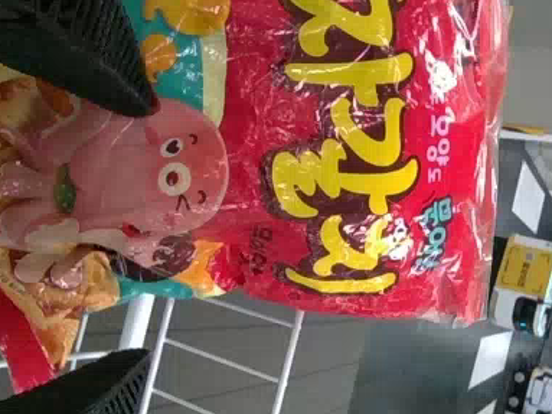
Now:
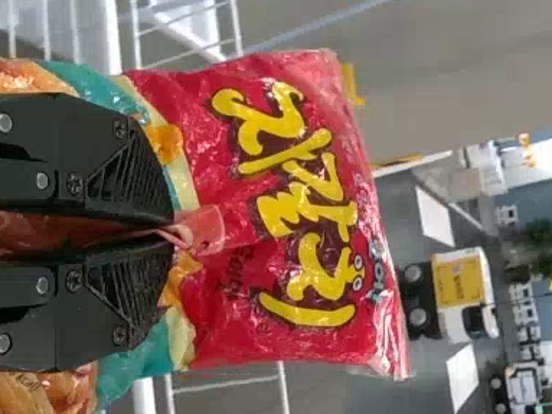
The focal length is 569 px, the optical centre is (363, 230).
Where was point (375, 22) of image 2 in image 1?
out of view
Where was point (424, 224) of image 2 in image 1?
[516, 200]
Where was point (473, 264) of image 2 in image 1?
[547, 258]
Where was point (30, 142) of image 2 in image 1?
moved
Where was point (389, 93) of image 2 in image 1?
[540, 53]
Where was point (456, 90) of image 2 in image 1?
out of view
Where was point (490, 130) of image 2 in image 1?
out of view
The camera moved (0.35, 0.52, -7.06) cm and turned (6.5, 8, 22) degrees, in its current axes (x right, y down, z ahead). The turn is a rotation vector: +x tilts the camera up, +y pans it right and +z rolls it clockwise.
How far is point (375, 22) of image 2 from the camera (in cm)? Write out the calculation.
Same point in image 1: out of view, so can't triangulate
Depth by eye ≈ 143.3 cm
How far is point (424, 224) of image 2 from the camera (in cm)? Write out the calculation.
Same point in image 1: (516, 200)
Lens distortion: small
Without the rotation = (516, 200) rotated by (-6.5, -8, -22) degrees = (425, 224)
Disparity in x = 425 - 424 = 1 px, too small to triangulate
Depth by eye ≈ 617.2 cm
